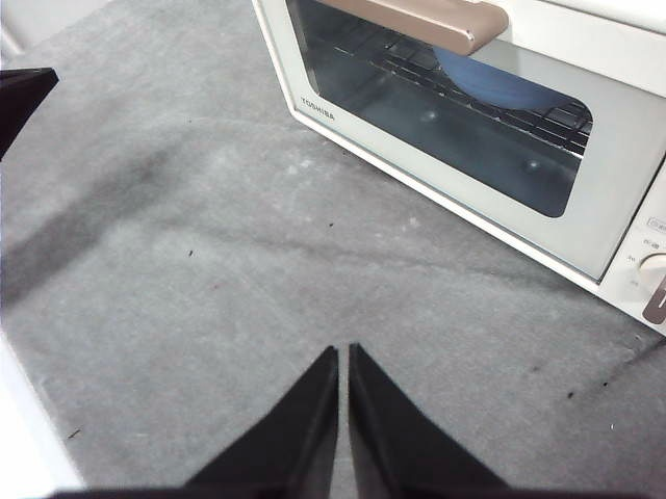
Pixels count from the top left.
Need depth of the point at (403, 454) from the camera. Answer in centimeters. In camera coordinates, the point at (403, 454) has a depth of 7.3cm.
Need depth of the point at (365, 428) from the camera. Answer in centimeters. In camera coordinates, the point at (365, 428) has a depth of 8.9cm.
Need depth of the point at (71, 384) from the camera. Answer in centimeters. In camera coordinates, the point at (71, 384) has a depth of 35.3cm.
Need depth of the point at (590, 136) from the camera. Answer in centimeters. In camera coordinates, the point at (590, 136) has a depth of 22.0cm.
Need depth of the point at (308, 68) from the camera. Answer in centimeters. In camera coordinates, the point at (308, 68) has a depth of 37.7cm.
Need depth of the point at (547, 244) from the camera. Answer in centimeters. In camera coordinates, the point at (547, 244) has a depth of 30.2cm.
